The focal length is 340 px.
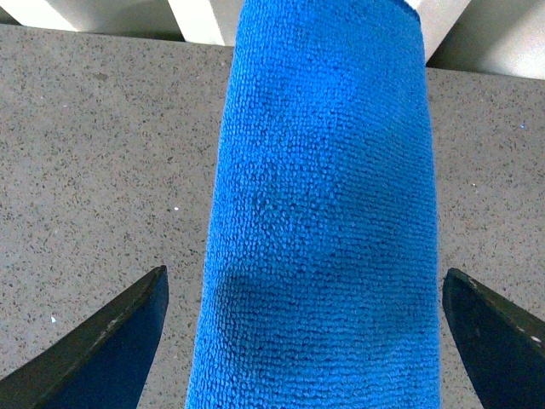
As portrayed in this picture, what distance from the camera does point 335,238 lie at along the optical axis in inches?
4.15

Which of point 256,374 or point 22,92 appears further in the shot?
point 22,92

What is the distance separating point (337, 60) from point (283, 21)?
2.4cm

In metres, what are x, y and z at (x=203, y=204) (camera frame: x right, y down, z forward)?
(-0.056, -0.004, 0.277)

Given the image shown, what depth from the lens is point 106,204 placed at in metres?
0.28

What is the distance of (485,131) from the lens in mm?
284

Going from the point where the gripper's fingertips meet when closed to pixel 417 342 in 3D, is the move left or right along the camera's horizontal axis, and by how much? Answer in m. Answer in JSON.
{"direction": "right", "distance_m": 0.039}

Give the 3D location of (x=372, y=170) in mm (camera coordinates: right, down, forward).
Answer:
(34, -13, 116)

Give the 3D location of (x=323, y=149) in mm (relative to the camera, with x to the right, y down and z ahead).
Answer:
(16, -19, 110)

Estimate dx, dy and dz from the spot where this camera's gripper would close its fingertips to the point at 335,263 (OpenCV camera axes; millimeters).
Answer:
(11, -5, 3)

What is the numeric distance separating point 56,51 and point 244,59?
28.3 centimetres

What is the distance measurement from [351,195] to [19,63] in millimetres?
351

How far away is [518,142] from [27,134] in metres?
0.42

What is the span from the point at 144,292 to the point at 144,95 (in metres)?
0.26

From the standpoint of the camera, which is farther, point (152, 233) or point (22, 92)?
point (22, 92)

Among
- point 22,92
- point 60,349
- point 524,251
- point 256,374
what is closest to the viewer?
point 60,349

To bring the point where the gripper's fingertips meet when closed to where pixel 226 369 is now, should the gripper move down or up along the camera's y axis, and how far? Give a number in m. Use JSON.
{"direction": "down", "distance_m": 0.024}

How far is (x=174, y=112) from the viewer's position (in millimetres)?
294

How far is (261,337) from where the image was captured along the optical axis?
3.80 inches

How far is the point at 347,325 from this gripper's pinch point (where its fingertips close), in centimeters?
1.9

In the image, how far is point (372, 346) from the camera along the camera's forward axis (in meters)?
0.10

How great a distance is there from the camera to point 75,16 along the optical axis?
30.6cm

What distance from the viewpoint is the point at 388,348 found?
4.20 inches

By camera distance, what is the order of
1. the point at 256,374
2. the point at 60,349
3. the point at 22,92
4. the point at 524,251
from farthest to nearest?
the point at 22,92
the point at 524,251
the point at 256,374
the point at 60,349

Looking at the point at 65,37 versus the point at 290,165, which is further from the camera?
the point at 65,37

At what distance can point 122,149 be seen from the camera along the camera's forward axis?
0.29 m

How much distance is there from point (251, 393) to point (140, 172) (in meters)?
0.23
